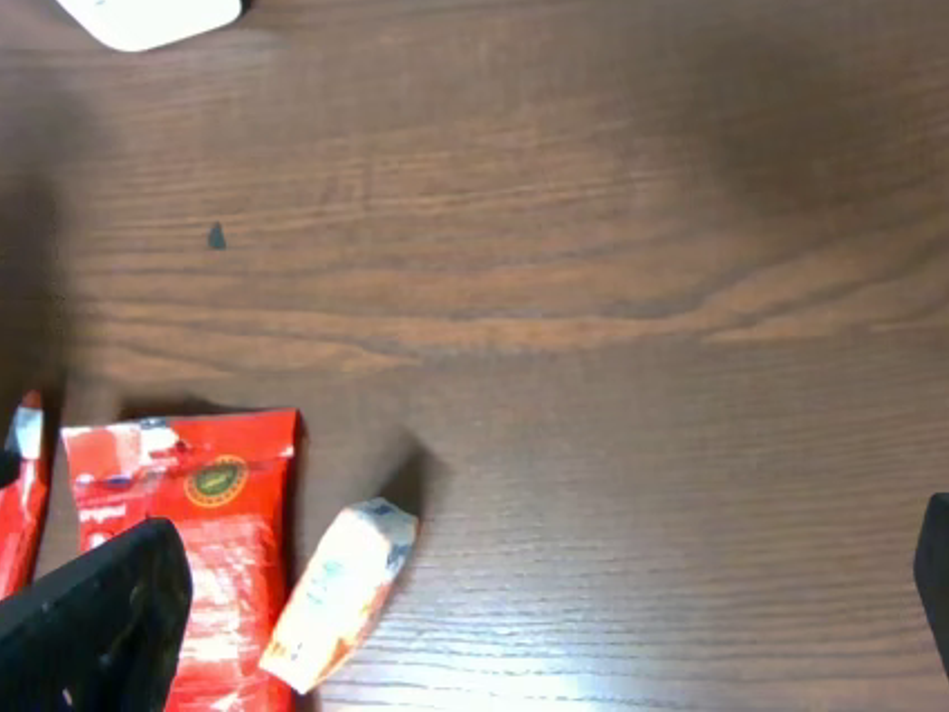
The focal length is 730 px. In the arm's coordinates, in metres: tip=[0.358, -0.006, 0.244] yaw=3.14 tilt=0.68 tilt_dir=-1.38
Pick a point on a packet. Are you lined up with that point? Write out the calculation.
Packet: at (186, 469)
Going straight down, the gripper lands at: (622, 508)
Error right in the image: about -0.205 m
Error up in the image: about 0.016 m
Image right, in the arm's axes = (cos(yaw), sin(yaw)) = (cos(3.14), sin(3.14)) = (-1.000, 0.002)
Image up, in the arm's axes = (-sin(yaw), cos(yaw)) = (-0.002, -1.000)
Move = error right * image right + error up * image up = -0.205 * (-1.000, 0.002) + 0.016 * (-0.002, -1.000) = (0.205, -0.016) m
Goal = tip + move = (0.358, -0.006) + (0.205, -0.016) = (0.563, -0.022) m
Distance to move = sqrt(0.205^2 + (-0.016)^2) = 0.206 m
Lined up (within 0.02 m)? 0.206 >= 0.02, so no
